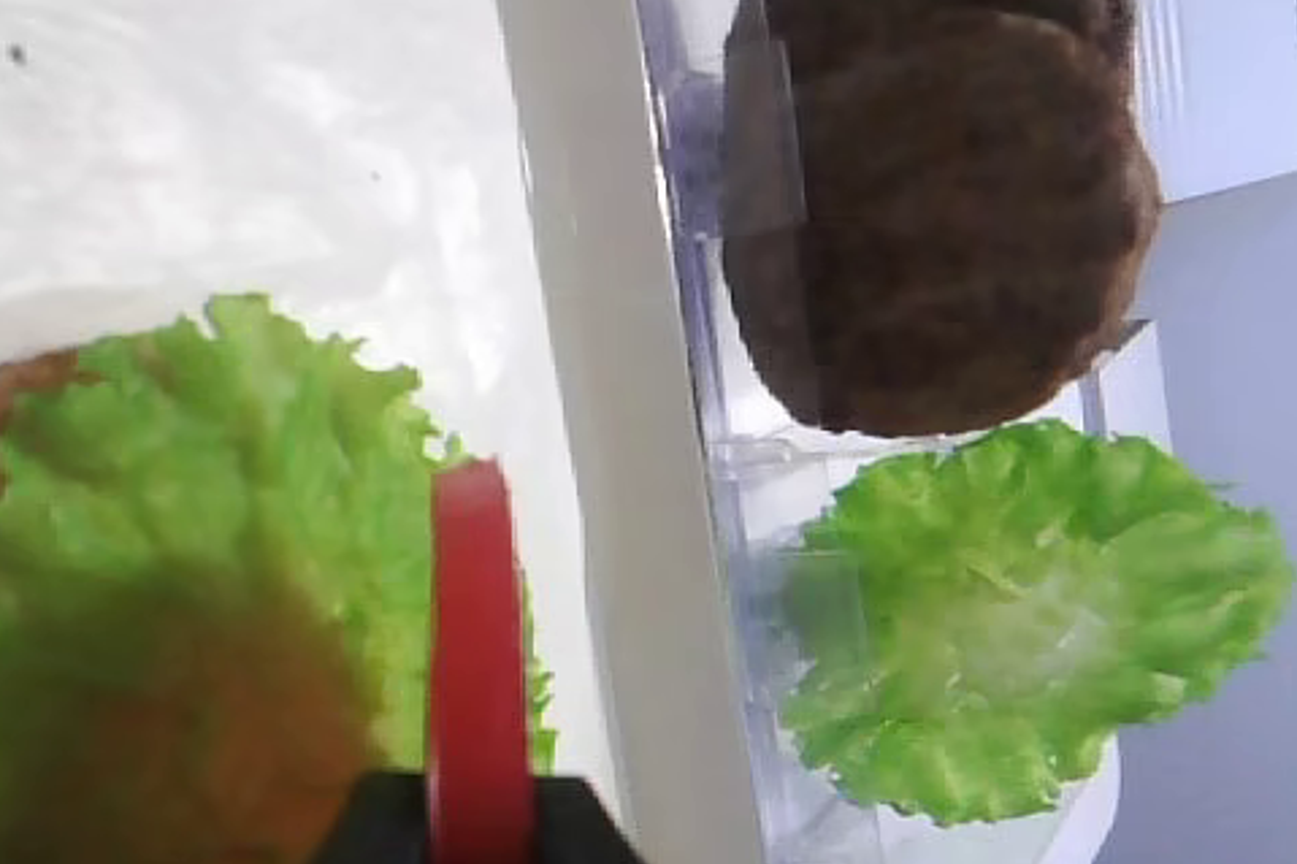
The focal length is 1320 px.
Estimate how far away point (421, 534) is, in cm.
19.5
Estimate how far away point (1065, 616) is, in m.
0.31
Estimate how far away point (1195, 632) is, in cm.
30.9
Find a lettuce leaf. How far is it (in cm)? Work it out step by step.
Position in the image: (1060, 591)
Edge pixels: (799, 748), (1192, 475)
Size in the image = √((1192 − 799)² + (748 − 475)²) = 479 px
True size ≈ 10.9 cm
Depth = focal length × true size / size in the image = 1320 × 10.9 / 479 = 30.0 cm
